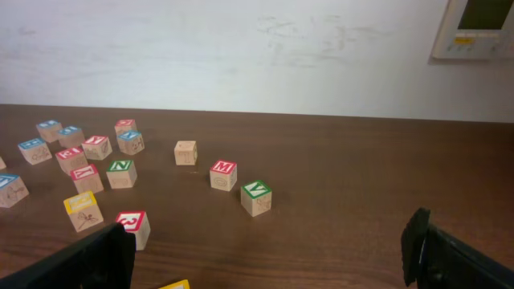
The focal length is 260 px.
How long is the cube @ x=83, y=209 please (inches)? 1.6
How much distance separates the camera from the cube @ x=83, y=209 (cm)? 30.4
